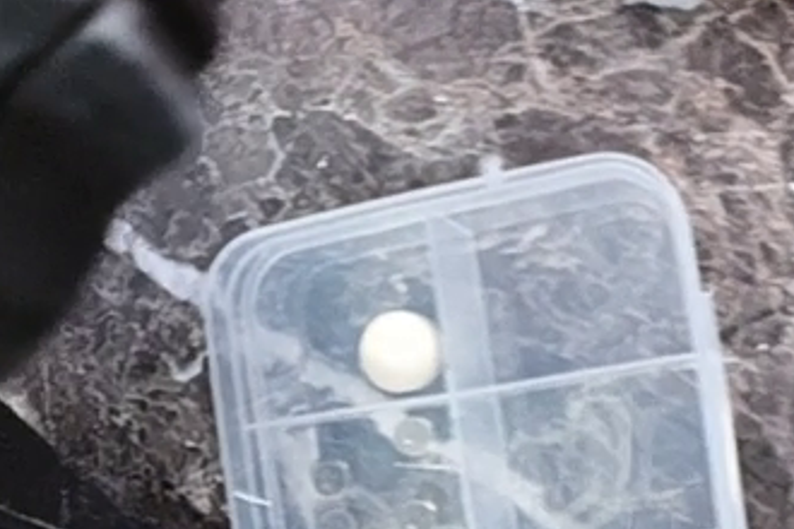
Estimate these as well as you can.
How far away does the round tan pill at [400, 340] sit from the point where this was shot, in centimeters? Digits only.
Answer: 12.7
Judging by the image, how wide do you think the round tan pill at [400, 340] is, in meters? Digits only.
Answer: 0.013
